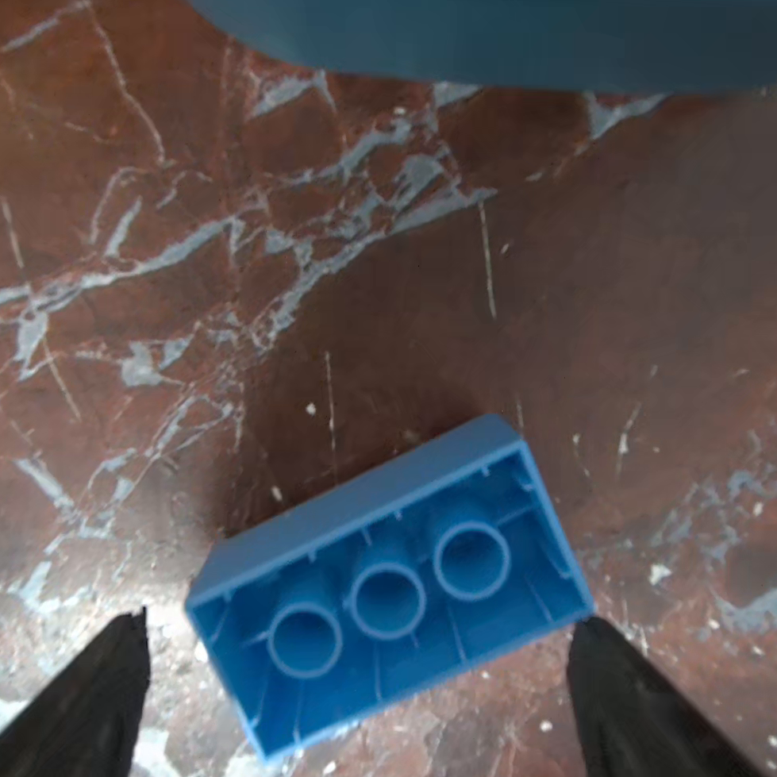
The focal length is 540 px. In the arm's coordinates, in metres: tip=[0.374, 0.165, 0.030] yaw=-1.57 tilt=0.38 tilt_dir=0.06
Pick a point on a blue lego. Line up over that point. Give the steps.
Blue lego: at (415, 574)
Where the gripper would land: (344, 642)
Gap right in the picture ≈ 0.013 m
Gap up in the picture ≈ 0.012 m
Picture right, in the arm's axes = (cos(yaw), sin(yaw)) = (cos(-1.57), sin(-1.57)) = (0.001, -1.000)
Picture up, in the arm's axes = (-sin(yaw), cos(yaw)) = (1.000, 0.001)
Move = gap right * picture right + gap up * picture up = 0.013 * (0.001, -1.000) + 0.012 * (1.000, 0.001) = (0.012, -0.013) m
Target = tip + move = (0.374, 0.165) + (0.012, -0.013) = (0.386, 0.152) m
Length of the move = sqrt(0.012^2 + (-0.013)^2) = 0.018 m
Lined up already (within 0.02 m)? 0.018 < 0.02, so yes
